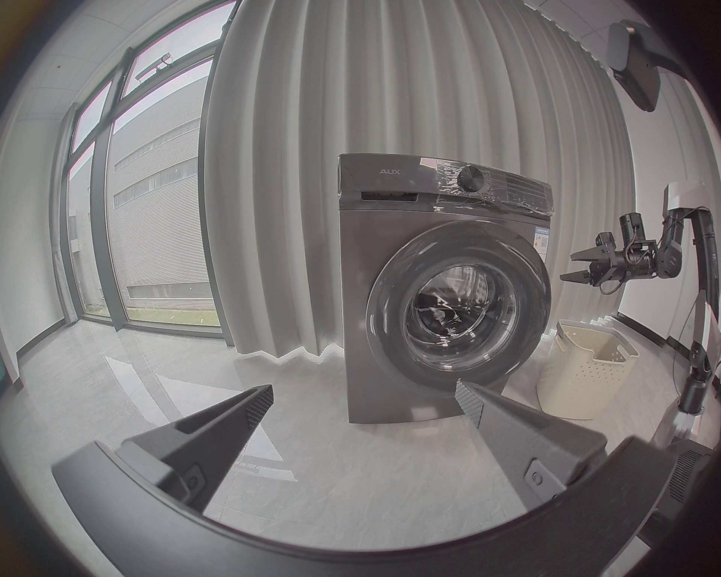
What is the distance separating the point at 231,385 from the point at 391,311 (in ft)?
2.865

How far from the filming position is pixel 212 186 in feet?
2.265

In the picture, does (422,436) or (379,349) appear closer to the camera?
(379,349)

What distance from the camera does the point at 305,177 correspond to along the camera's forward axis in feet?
2.368

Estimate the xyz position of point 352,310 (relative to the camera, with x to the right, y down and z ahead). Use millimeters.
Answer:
(-18, 53, 475)

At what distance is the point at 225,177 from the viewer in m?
0.705

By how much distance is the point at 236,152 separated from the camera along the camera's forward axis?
0.672 m

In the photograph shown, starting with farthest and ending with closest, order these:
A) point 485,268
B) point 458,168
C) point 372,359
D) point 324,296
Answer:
point 324,296, point 372,359, point 485,268, point 458,168

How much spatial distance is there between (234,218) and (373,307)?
78.8cm

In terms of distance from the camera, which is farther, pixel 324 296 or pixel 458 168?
pixel 324 296

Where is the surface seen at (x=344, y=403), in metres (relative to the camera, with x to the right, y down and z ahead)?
(-0.062, 0.477, 0.738)

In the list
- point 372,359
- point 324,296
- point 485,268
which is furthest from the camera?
point 324,296

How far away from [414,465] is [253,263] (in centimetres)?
100.2

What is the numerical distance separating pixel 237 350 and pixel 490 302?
47.38 inches

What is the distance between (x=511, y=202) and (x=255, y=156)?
91.7cm

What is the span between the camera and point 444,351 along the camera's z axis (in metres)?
0.538

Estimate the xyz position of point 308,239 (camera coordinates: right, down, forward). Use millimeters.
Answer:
(-216, -210, 812)

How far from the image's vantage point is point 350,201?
39.2 centimetres

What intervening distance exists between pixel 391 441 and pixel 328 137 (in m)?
1.195

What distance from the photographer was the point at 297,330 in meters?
1.020

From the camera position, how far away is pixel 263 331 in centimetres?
95.0

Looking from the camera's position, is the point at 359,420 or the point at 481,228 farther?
the point at 359,420

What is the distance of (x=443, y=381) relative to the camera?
0.507 meters
